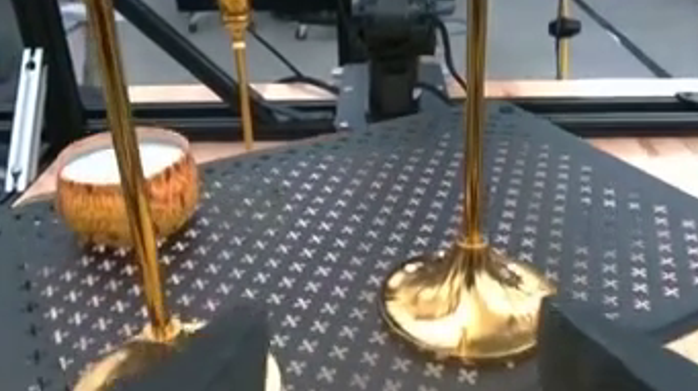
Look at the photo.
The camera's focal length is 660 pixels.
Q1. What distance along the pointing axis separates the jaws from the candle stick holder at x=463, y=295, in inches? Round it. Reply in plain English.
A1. About 4 in along the axis.

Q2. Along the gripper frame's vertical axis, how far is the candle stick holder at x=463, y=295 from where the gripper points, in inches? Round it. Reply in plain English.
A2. Shift 2 in down.

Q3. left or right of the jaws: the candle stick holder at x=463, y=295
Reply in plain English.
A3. It's right for the candle stick holder at x=463, y=295.

